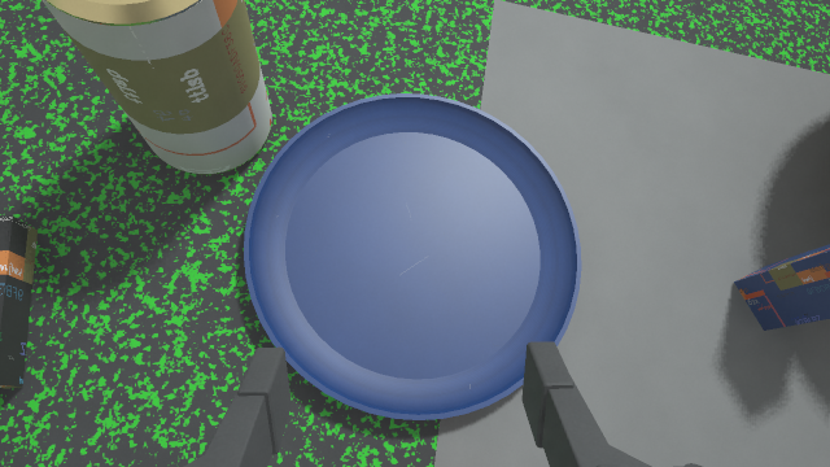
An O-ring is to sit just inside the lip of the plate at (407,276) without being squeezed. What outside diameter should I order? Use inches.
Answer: 7
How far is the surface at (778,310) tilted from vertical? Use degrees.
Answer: 0
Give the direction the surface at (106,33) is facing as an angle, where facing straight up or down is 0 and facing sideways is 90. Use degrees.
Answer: 90
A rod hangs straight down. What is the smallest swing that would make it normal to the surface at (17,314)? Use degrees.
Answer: 90
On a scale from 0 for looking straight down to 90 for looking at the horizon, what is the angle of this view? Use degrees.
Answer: 20
